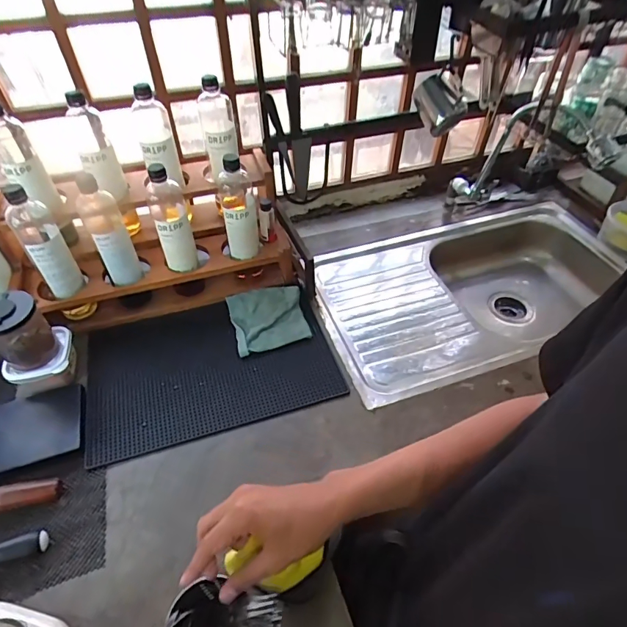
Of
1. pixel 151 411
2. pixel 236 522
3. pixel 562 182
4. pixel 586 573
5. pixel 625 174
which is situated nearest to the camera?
pixel 586 573

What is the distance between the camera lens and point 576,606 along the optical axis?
0.600 feet

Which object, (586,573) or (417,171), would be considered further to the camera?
(417,171)

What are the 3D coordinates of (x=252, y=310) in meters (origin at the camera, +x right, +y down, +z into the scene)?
(-0.128, -0.005, 0.882)

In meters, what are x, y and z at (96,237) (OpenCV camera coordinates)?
(-0.399, -0.140, 0.775)

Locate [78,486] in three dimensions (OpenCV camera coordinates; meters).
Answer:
(-0.368, 0.271, 0.662)

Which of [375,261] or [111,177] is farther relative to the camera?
[375,261]

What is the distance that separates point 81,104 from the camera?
771mm

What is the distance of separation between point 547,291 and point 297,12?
88.0cm

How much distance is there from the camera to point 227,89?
883mm

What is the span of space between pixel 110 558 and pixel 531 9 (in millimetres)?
1043

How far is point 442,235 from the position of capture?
1097mm

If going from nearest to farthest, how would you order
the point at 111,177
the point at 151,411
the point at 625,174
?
1. the point at 151,411
2. the point at 111,177
3. the point at 625,174

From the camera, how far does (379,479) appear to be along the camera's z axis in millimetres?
420

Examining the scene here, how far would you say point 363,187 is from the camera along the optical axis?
114.8 centimetres

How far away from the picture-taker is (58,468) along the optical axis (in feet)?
2.185

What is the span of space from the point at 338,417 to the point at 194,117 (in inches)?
26.76

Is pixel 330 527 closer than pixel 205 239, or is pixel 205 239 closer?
pixel 330 527

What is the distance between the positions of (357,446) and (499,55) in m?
0.668

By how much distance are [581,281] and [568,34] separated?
24.35 inches

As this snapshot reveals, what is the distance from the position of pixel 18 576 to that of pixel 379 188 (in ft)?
3.545

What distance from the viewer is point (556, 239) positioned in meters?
1.143

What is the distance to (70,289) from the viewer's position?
33.09 inches
